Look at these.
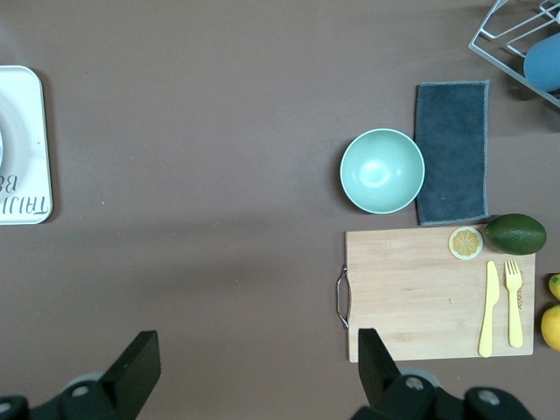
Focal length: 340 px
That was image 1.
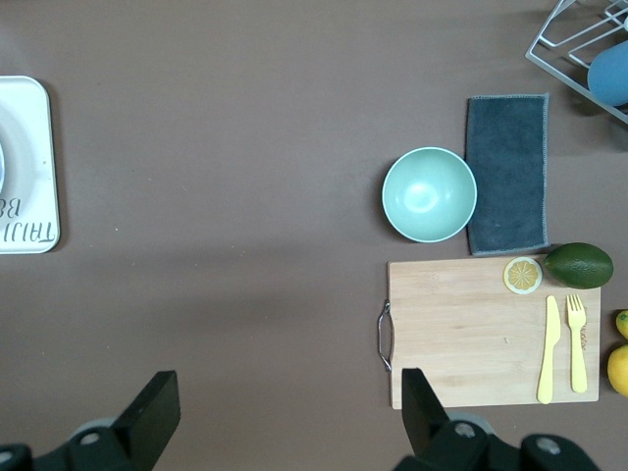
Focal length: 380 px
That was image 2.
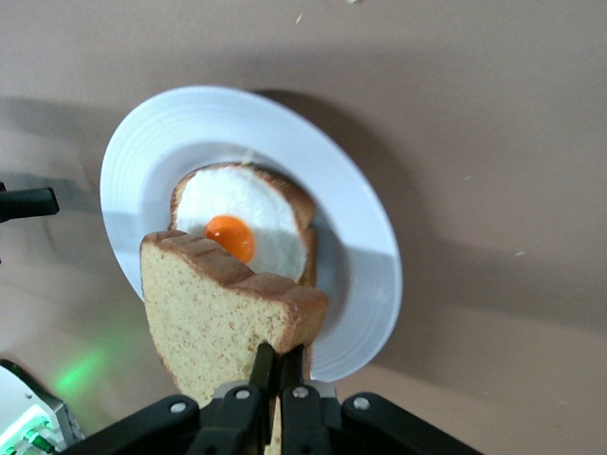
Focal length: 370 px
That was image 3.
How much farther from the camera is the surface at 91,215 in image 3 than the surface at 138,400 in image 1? 20.3 cm
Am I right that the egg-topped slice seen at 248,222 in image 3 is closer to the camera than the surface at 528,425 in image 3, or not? Yes
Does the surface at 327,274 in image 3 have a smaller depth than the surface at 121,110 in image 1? Yes
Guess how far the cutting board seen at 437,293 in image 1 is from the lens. 58.9 cm
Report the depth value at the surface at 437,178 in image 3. 20.0 cm
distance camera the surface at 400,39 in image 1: 56.2 cm
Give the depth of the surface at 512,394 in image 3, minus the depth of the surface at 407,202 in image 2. -32.9 cm
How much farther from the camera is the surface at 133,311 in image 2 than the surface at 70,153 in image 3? 29.4 cm
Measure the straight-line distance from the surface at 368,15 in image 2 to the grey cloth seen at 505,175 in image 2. 31.7 cm
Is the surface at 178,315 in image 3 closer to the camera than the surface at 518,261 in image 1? Yes
